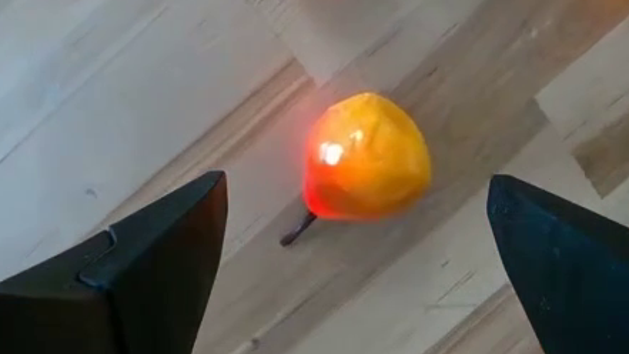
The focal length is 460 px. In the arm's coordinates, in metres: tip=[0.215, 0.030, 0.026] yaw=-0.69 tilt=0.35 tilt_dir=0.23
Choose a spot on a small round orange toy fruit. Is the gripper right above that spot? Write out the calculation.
Small round orange toy fruit: at (365, 150)
Spot straight below the gripper: (356, 199)
Gap right in the picture ≈ 0.001 m
Gap up in the picture ≈ 0.013 m
Picture right, in the arm's axes = (cos(yaw), sin(yaw)) = (cos(-0.69), sin(-0.69)) = (0.771, -0.637)
Picture up, in the arm's axes = (-sin(yaw), cos(yaw)) = (0.637, 0.771)
Move = gap right × picture right + gap up × picture up = 0.001 × (0.771, -0.637) + 0.013 × (0.637, 0.771) = (0.009, 0.009) m
Goal = tip + move = (0.215, 0.030) + (0.009, 0.009) = (0.224, 0.039) m
Length of the move = √(0.009² + 0.009²) = 0.013 m
Lined up (within 0.02 m)? 0.013 < 0.02, so yes
